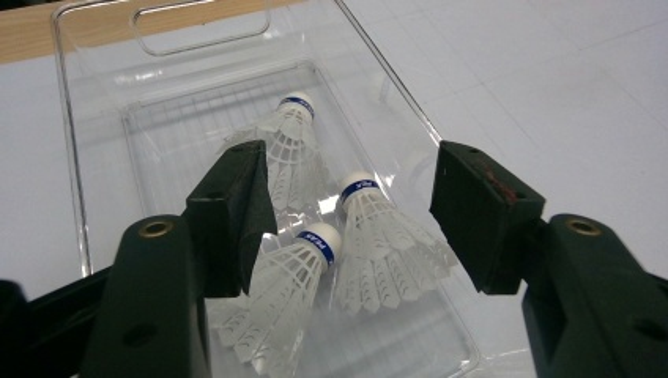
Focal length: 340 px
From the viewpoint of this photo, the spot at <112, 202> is 8.5 inches away.
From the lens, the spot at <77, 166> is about 5.6 inches away.
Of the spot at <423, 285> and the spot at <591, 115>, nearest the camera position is the spot at <423, 285>.
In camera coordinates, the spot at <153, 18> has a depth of 11.8 inches.
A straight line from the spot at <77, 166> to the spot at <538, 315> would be 6.7 inches long.
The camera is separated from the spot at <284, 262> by 6.6 inches.
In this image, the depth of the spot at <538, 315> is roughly 2.9 inches.
